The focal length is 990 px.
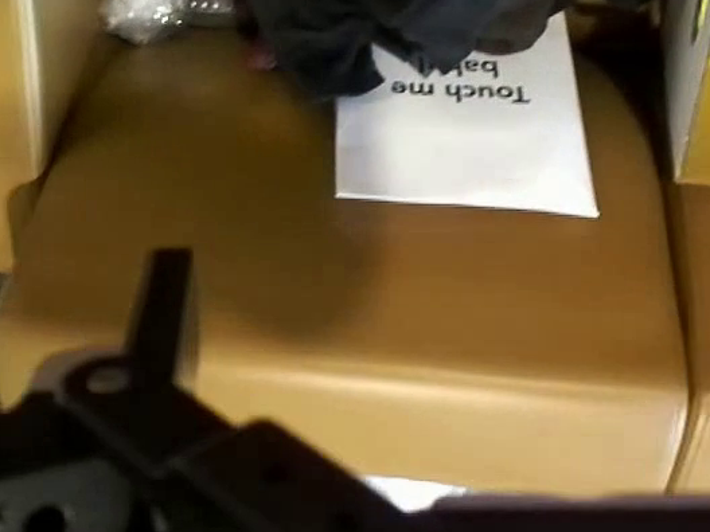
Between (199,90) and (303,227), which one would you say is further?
(199,90)

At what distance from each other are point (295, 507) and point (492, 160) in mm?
813

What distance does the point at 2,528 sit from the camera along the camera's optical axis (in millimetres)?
112

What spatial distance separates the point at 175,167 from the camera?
35.37 inches

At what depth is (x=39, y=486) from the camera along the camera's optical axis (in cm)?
11.2

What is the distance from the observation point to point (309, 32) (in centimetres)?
87.9

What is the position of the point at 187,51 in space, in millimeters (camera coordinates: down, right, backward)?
(-229, -179, -1029)

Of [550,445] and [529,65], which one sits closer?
[550,445]

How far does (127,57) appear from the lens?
102.4 centimetres

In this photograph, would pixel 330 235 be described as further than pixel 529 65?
No

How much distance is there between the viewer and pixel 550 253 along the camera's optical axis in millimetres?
858

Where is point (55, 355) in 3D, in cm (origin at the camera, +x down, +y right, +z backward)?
(7.5, -25.2, -82.2)

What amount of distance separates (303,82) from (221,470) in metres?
0.833

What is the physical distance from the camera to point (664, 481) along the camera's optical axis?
85.3cm

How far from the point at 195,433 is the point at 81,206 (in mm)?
806

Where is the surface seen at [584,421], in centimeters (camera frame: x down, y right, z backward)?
(12.4, 18.3, -82.1)

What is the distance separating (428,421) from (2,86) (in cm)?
47.5

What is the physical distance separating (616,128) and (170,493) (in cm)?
90.7

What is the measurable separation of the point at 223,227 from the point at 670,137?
0.423 m

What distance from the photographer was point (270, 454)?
0.317 ft

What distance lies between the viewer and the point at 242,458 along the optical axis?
0.096 meters
